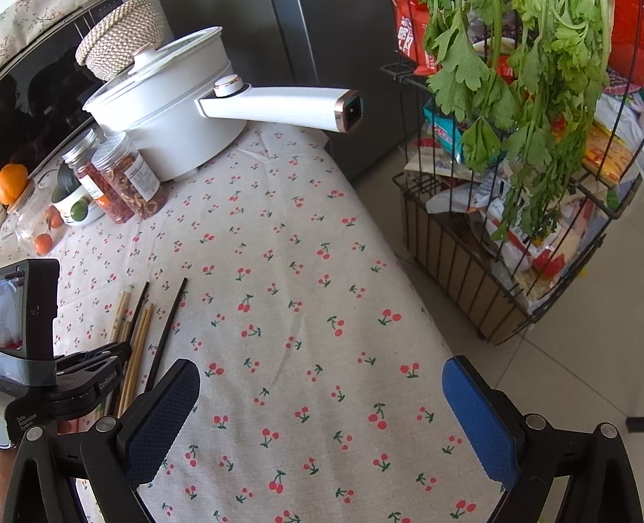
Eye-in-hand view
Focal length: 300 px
[request] Any white electric pot in view? Answer yes or no.
[reply] Yes.
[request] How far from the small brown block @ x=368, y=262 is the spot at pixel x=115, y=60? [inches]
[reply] Not found.
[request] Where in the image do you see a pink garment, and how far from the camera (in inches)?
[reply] Not in this picture.
[request] Determine the distance from the spot at pixel x=472, y=118 to the spot at pixel x=266, y=234. [inches]
[reply] 8.9 in.
[request] How far is the spot at pixel x=553, y=283 located from the chopsticks @ x=139, y=341? [inches]
[reply] 17.2 in.
[request] How far is the spot at pixel x=488, y=491 from me, looking through this camera? [inches]
[reply] 5.4 in.
